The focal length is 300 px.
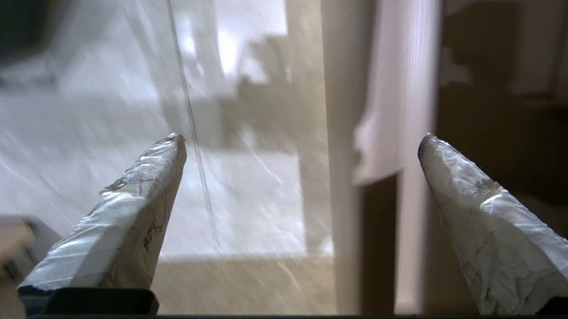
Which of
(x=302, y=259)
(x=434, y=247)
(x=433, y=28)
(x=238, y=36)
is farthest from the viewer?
(x=302, y=259)

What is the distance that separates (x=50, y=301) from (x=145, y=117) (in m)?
0.597

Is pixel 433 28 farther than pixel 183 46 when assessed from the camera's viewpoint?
No

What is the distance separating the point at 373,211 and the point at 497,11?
0.214 m

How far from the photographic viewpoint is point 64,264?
6.7 cm

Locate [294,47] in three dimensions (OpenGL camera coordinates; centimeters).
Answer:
(1.9, 19.8, -53.3)

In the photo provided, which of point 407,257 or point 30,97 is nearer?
point 407,257

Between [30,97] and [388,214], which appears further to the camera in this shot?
[30,97]

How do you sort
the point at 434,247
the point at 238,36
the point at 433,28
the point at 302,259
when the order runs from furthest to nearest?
the point at 302,259
the point at 238,36
the point at 434,247
the point at 433,28

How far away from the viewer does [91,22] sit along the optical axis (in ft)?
1.782

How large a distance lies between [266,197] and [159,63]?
0.336 metres

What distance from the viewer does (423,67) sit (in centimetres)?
27.5

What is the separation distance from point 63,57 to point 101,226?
658 millimetres

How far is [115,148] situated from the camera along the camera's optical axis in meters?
0.626

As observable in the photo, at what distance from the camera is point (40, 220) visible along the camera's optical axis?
2.310 ft

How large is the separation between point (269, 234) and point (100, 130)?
421 millimetres

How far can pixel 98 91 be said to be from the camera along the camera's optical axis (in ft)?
1.924

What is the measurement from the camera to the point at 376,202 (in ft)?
1.056

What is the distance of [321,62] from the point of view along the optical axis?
538 millimetres

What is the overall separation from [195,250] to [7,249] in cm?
39.2

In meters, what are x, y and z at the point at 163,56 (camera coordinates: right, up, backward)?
(-0.224, 0.191, -0.555)

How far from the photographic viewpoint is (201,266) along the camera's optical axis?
0.678 metres

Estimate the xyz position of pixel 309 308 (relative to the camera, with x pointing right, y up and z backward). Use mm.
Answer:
(45, -268, -533)
